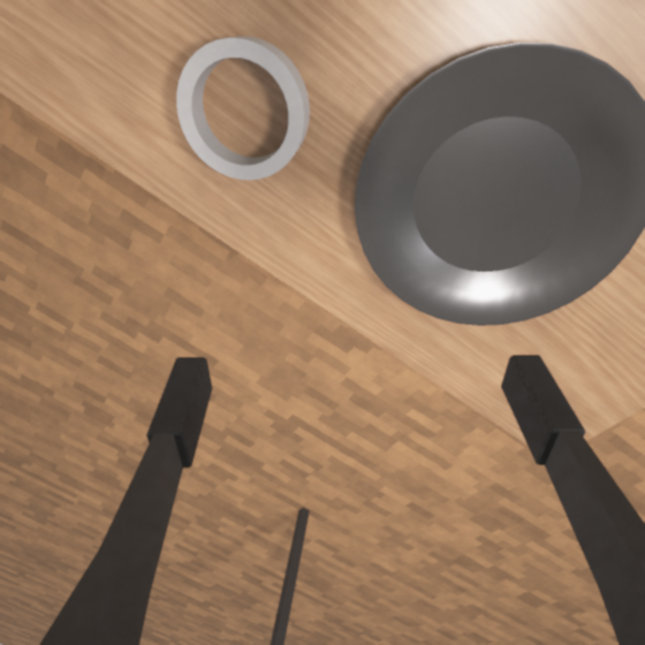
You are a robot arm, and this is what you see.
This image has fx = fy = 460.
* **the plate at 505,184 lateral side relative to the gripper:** right
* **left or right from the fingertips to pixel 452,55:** right
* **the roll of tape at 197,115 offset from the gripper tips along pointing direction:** 297 mm
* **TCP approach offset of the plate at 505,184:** 269 mm
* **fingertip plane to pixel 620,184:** 248 mm
